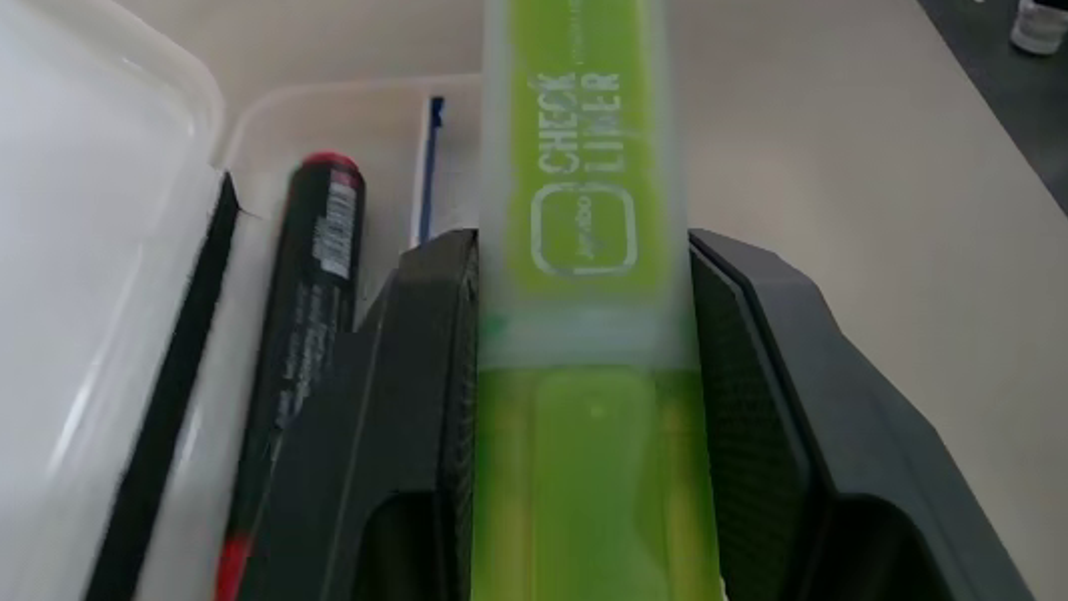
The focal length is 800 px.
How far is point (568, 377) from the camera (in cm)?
8.4
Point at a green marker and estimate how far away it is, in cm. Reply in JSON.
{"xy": [596, 549], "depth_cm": 7.7}
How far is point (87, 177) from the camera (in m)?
0.15
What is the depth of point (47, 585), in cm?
11.4
